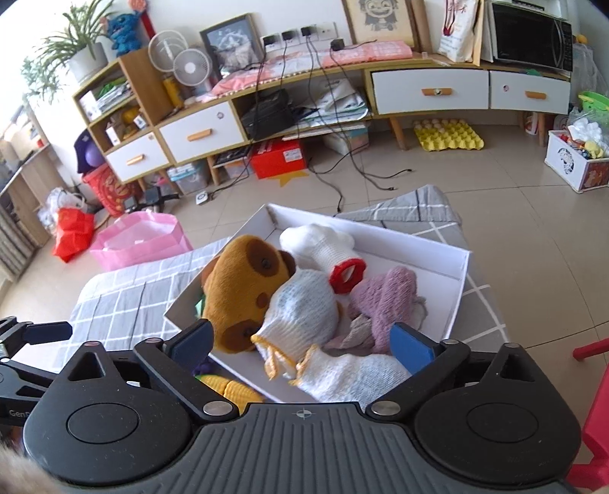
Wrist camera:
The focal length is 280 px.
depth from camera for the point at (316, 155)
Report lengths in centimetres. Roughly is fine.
118 cm

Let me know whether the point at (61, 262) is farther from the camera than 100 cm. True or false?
True

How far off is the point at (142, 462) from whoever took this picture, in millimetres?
35 mm

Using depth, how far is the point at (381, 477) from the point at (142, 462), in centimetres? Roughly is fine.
4 cm

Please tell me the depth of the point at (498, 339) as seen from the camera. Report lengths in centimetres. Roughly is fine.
24 cm

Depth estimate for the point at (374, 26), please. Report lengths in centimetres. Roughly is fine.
85 cm

